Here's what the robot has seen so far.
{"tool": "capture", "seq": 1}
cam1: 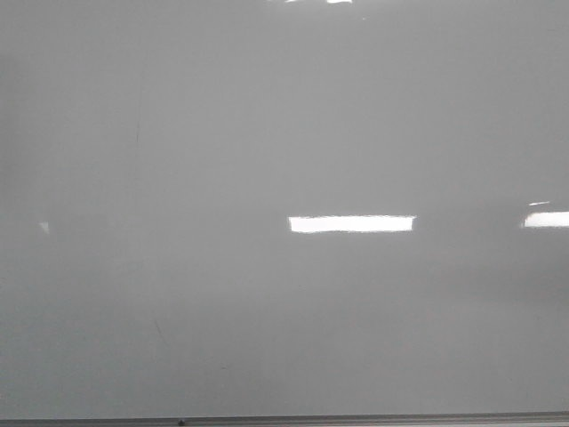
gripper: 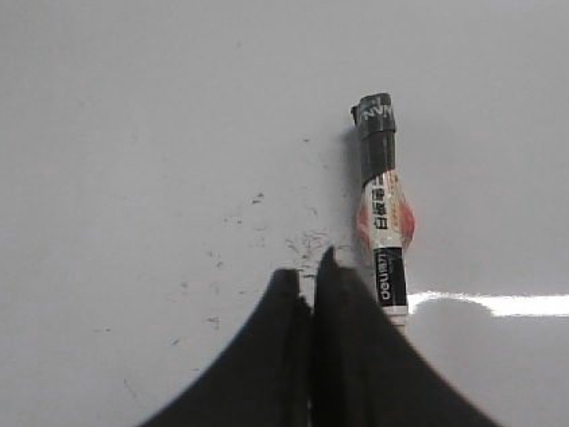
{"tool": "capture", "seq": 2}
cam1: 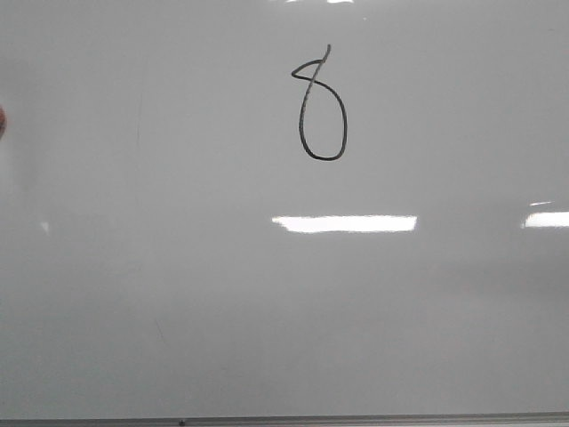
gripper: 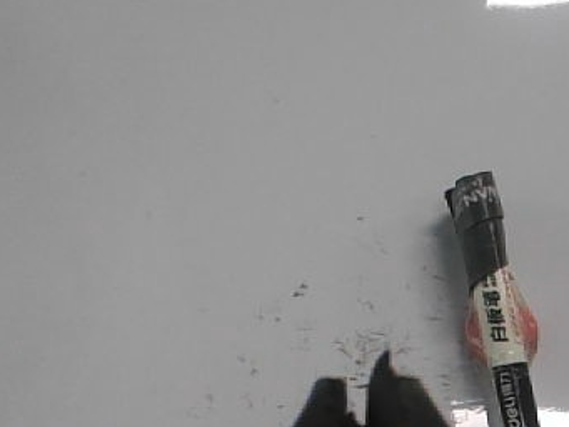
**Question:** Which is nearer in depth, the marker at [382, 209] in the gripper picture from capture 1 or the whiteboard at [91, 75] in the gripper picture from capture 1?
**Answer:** marker

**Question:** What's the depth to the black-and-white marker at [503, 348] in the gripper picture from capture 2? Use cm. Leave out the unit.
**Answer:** 30.8

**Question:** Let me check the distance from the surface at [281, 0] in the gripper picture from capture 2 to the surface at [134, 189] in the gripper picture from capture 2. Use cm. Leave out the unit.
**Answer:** 11.3

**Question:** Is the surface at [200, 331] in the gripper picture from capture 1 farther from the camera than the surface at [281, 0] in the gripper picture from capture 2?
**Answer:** No

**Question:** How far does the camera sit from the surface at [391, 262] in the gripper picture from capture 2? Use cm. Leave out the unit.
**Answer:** 35.1

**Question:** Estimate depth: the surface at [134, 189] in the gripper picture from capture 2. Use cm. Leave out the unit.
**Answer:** 37.9

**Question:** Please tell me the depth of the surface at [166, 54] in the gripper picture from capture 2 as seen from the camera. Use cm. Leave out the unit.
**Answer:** 39.7

